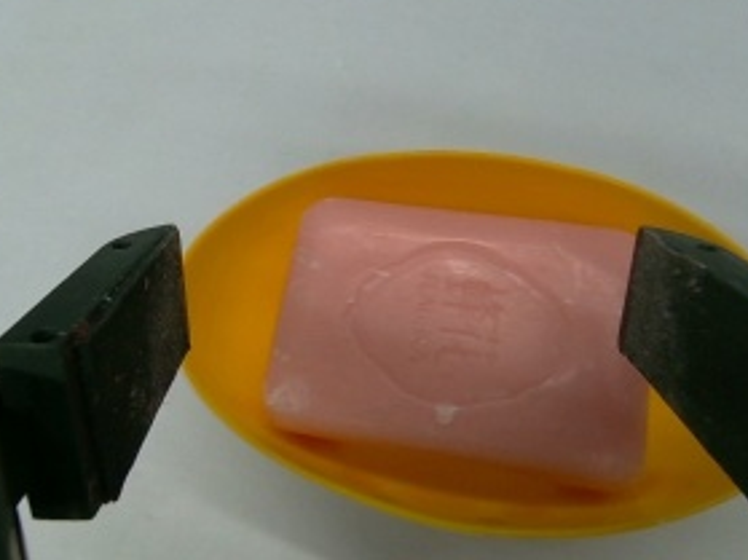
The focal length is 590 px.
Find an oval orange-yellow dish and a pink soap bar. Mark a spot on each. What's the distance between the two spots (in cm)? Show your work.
Oval orange-yellow dish: pixel (457, 494), depth ≈ 11.4 cm
Pink soap bar: pixel (446, 338), depth ≈ 11.6 cm
Difference across the image ≈ 3.0 cm
Depth difference = 11.6 − 11.4 = 0.2 cm
Total distance = √(difference across the image² + depth difference²) = √(3.0² + 0.2²) = 3.0 cm
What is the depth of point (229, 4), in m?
0.231
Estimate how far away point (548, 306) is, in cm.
11.5
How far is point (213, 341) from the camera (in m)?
0.131
